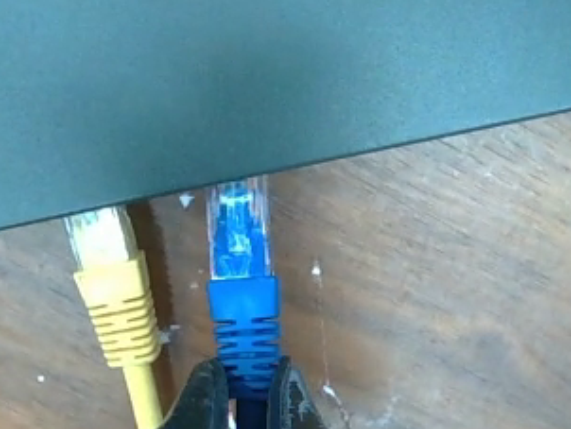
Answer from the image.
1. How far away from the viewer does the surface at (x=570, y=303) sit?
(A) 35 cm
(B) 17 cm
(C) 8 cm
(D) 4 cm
B
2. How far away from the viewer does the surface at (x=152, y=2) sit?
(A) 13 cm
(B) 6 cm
A
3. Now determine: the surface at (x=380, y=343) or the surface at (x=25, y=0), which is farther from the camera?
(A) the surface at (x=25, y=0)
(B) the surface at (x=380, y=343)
B
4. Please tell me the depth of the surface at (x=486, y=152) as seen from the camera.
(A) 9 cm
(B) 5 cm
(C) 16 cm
C
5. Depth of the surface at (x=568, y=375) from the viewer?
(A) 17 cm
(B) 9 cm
A
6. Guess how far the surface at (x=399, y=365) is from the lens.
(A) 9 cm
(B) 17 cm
B
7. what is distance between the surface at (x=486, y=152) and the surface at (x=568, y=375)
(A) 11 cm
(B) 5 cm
B
